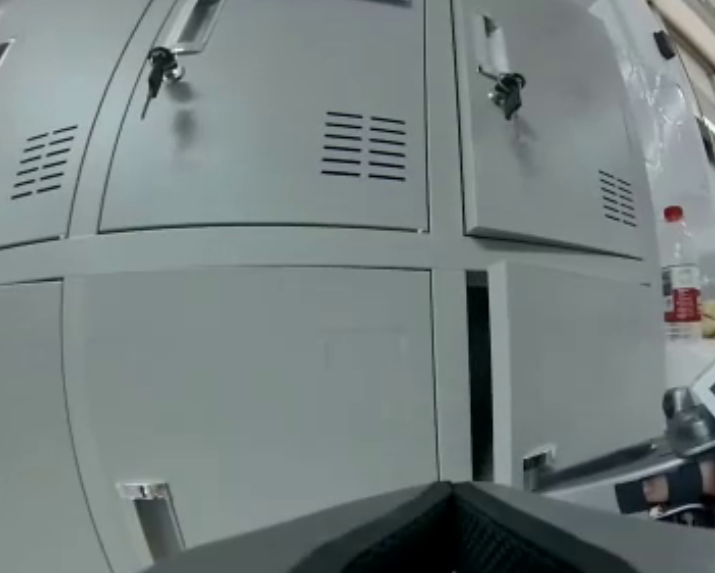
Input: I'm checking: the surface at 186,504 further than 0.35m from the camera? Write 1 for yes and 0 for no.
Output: 0
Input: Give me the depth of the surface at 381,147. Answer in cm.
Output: around 25cm
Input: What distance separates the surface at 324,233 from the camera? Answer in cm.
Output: around 24cm
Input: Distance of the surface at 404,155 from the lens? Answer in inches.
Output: around 10in
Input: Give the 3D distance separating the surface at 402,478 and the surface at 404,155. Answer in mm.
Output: around 263mm
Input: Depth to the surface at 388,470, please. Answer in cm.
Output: around 21cm
